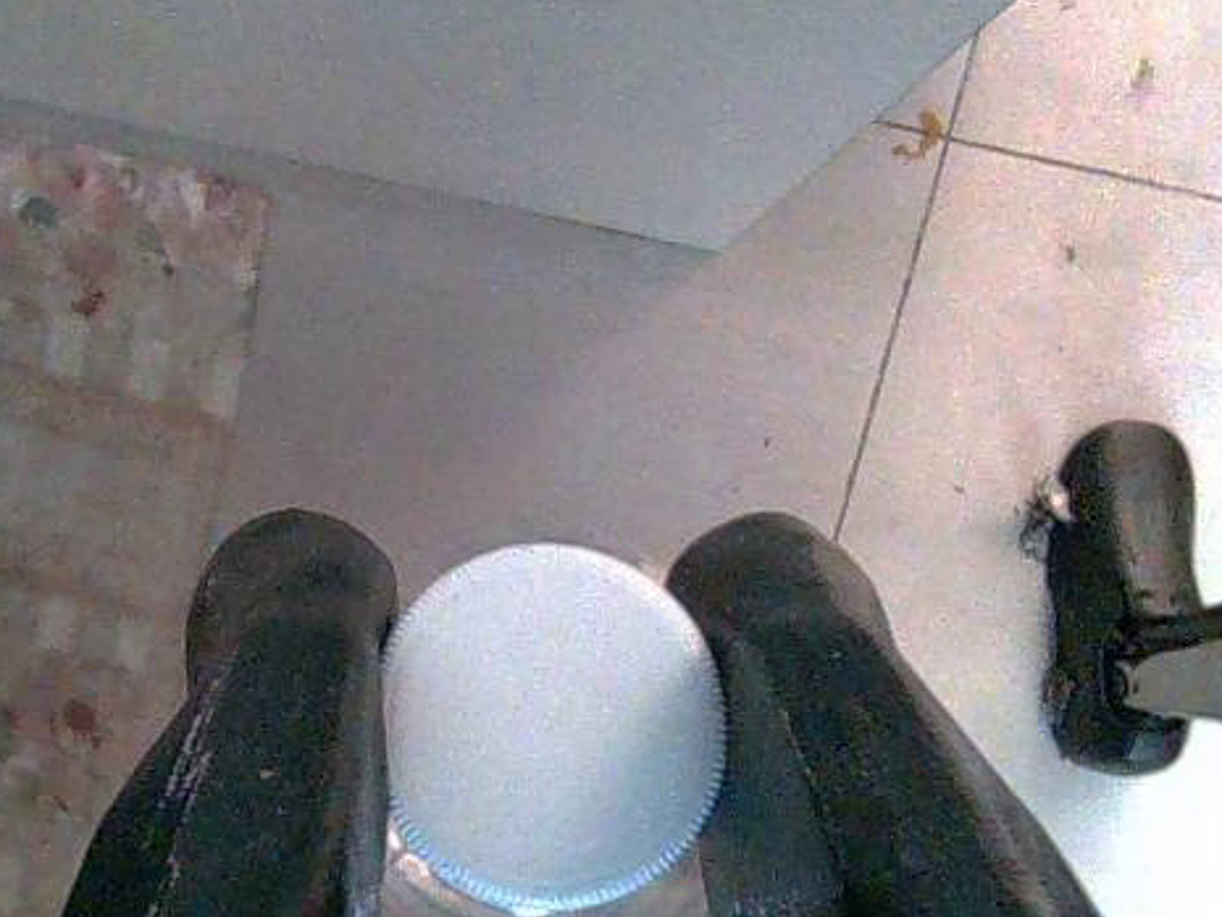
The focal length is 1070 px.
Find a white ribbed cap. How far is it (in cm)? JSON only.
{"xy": [550, 681], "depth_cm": 8.6}
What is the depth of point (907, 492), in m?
0.63
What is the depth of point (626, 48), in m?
0.36
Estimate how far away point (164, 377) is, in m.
0.66
